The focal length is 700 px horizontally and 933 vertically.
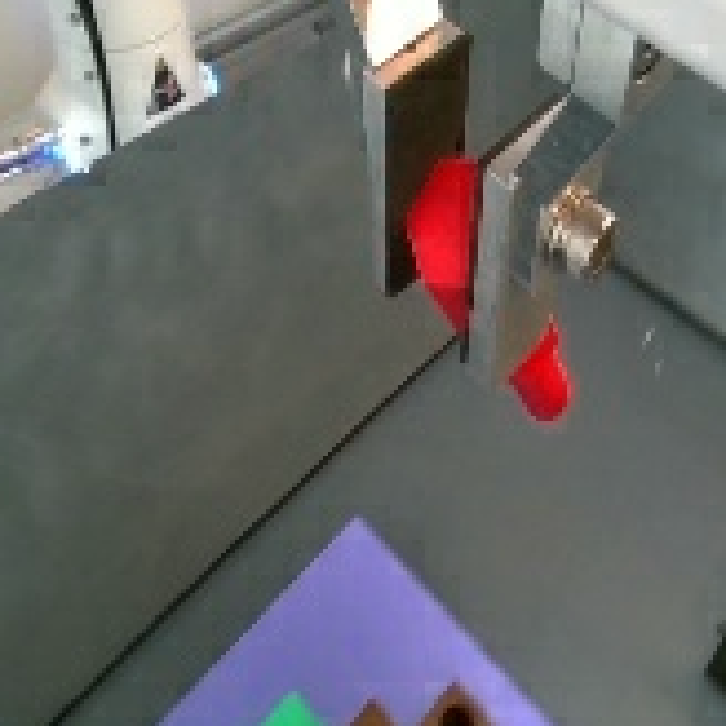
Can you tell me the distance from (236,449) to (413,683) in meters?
0.186

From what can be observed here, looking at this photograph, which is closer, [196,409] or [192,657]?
[192,657]

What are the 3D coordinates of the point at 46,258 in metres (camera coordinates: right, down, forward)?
(-0.190, -0.046, 0.435)

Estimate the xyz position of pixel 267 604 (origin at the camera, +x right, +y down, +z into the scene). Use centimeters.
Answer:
(-6.3, 12.1, 46.0)

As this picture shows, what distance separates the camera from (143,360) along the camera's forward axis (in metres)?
0.459

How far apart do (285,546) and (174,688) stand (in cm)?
10.1

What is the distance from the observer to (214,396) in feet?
1.578

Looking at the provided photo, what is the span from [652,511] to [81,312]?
1.325 ft

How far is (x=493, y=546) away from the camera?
480 mm

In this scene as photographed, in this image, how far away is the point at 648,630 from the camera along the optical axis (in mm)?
439

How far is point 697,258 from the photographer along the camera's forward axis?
23.93 inches

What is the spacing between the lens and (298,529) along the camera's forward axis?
0.493 metres

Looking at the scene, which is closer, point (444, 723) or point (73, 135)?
point (444, 723)

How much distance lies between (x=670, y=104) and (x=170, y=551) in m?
0.522

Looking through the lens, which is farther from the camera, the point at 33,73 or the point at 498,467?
the point at 33,73

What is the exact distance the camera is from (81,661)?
0.424 meters

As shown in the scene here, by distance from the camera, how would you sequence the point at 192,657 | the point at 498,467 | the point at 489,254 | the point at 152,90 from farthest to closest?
the point at 152,90
the point at 498,467
the point at 192,657
the point at 489,254

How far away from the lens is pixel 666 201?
628mm

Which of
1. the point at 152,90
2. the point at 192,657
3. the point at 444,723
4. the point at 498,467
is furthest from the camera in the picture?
the point at 152,90

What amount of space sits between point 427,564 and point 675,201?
0.356m

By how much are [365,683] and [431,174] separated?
277mm

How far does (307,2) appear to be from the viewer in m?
1.039

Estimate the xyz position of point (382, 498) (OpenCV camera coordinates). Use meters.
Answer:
(0.015, 0.075, 0.506)
